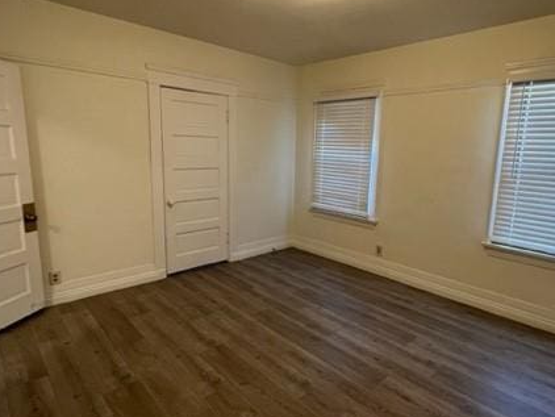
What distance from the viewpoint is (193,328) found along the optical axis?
2745 millimetres

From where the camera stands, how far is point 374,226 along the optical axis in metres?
3.91

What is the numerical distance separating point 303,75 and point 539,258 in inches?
138

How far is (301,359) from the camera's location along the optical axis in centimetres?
232

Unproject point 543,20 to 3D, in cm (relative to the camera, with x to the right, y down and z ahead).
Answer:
(214, -151, 247)

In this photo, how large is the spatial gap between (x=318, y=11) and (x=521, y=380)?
312cm

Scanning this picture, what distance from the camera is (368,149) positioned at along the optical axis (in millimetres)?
3873

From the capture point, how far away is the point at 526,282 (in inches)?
107

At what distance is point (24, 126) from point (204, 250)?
208 cm

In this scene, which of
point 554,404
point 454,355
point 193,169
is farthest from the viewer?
point 193,169

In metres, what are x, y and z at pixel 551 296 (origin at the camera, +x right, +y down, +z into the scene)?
(2.29, 0.73, 2.60)

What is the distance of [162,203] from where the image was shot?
3666 mm

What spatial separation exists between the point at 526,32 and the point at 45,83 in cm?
400

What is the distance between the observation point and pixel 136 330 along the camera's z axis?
2.71m

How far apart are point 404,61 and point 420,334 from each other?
2718 mm

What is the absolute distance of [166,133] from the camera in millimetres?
3564

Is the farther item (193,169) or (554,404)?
(193,169)

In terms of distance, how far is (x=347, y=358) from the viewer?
2.33 meters

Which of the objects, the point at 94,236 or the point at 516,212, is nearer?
the point at 516,212

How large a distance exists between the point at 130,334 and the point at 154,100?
2.20 meters

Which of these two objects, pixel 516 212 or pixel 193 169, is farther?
pixel 193 169

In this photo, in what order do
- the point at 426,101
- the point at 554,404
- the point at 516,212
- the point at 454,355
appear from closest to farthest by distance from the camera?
the point at 554,404 → the point at 454,355 → the point at 516,212 → the point at 426,101

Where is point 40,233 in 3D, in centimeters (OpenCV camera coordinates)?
(-201, 21, 301)
